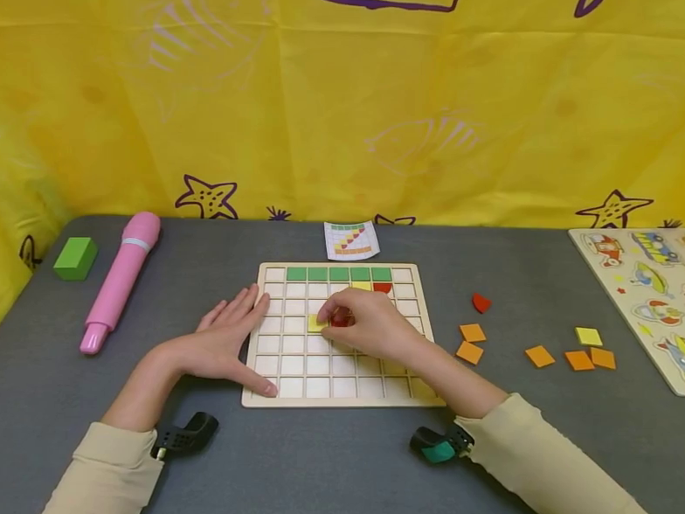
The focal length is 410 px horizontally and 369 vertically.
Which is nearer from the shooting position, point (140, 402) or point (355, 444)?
point (140, 402)

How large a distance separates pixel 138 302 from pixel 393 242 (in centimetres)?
36.9

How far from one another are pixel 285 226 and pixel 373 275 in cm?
16.7

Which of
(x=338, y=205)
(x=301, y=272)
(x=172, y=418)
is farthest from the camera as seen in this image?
(x=338, y=205)

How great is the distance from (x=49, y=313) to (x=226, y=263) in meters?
0.229

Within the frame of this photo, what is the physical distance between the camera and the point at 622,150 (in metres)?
0.574

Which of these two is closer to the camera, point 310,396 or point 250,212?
point 310,396

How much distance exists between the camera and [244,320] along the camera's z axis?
484 mm

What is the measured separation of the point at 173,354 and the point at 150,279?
19.3 centimetres

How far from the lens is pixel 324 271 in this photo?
571 millimetres

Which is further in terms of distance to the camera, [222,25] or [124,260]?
[124,260]

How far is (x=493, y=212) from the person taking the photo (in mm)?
649

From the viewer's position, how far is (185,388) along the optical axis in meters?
0.432

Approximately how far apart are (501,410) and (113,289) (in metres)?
0.456

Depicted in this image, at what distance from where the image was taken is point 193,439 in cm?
37.9

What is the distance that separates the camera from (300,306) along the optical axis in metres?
0.526

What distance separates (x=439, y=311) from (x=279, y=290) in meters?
0.214

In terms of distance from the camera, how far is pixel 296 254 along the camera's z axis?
0.590 metres

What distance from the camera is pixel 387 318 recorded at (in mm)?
427

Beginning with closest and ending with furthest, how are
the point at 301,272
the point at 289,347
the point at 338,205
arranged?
1. the point at 289,347
2. the point at 301,272
3. the point at 338,205

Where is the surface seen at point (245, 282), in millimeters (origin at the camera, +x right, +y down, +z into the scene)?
(-132, 38, 546)

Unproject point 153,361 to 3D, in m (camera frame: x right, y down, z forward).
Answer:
(-0.184, 0.114, 0.387)

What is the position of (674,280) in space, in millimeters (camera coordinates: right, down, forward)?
(473, 38, 599)
